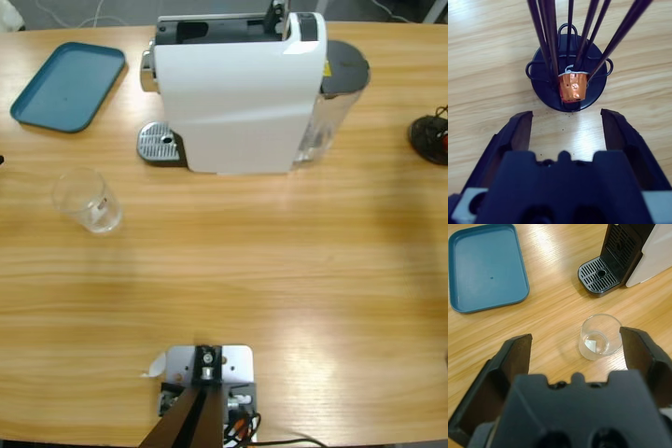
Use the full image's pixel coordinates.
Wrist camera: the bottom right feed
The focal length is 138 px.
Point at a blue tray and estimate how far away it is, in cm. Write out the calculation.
Pixel: (486, 266)
Edge pixels: (448, 274), (522, 259)
Size in the image = sqrt((522 - 448)^2 + (274 - 259)^2) = 76 px
Physical size: about 17.3 cm
Distance from the camera = focal length * physical size / size in the image = 138 * 17.3 / 76 = 31.4 cm
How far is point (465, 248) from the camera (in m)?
0.337
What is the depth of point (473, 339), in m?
0.288
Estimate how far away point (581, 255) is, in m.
0.351
